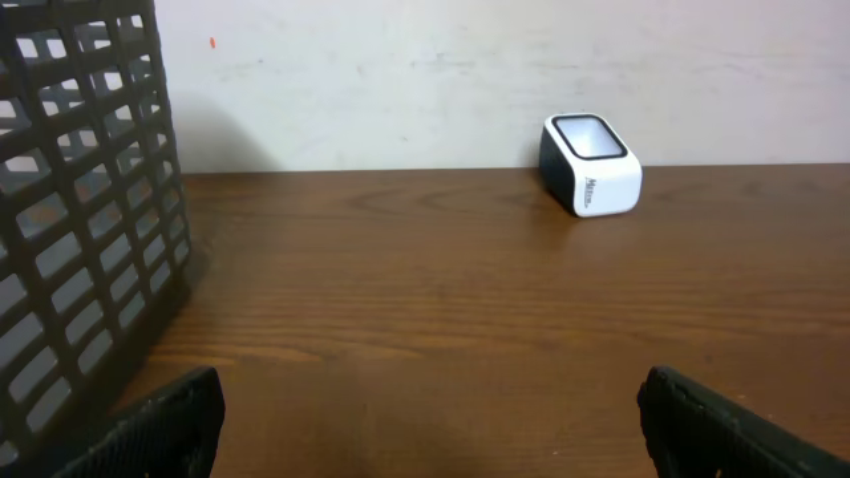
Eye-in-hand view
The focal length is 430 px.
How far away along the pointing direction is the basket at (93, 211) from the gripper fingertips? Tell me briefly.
Around 14.8 centimeters forward.

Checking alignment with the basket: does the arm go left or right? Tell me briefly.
Going by the photo, left.

